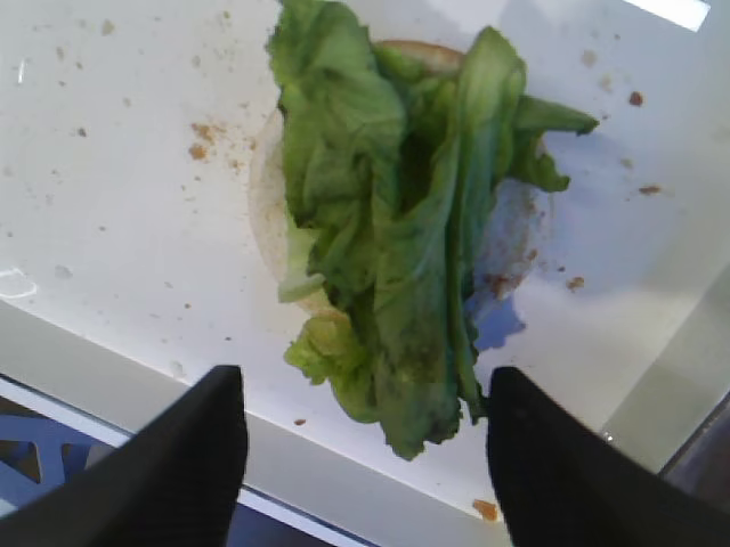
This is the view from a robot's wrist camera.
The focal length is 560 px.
Operator: Check: point (671, 246) nearer than 31 centimeters to camera?
A. Yes
B. No
Robot: A
Operator: Check: point (653, 54) nearer than 31 centimeters to camera?
A. No
B. Yes
Robot: B
Operator: Check: point (548, 373) nearer than 44 centimeters to camera?
A. No
B. Yes
Robot: B
Operator: Check: point (175, 520) nearer than 16 centimeters to camera?
A. Yes
B. No
Robot: A
Operator: Check: point (702, 180) nearer than 23 centimeters to camera?
A. Yes
B. No
Robot: A
Operator: Check: point (172, 41) nearer than 6.9 centimeters to camera?
A. Yes
B. No
Robot: B
Operator: I need the actual distance from point (175, 520) to point (702, 180), not the on-screen one.
A. 1.5 centimeters
B. 3.2 centimeters
C. 15.5 centimeters
D. 7.0 centimeters
Robot: C
